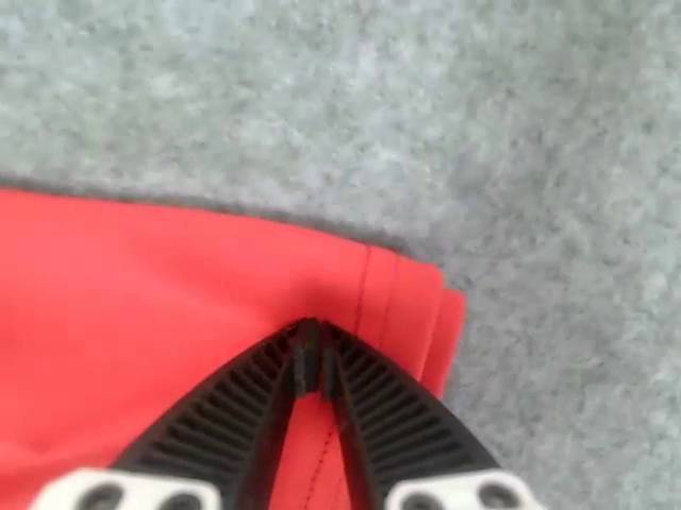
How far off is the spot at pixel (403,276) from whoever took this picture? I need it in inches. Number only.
5.1

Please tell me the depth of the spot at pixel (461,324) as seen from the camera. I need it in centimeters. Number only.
13.8

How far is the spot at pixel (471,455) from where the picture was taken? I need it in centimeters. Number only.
8.6

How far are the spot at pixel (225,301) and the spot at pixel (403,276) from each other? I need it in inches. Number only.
1.9

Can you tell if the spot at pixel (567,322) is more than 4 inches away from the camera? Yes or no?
Yes.

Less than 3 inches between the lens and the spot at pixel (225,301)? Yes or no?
No.

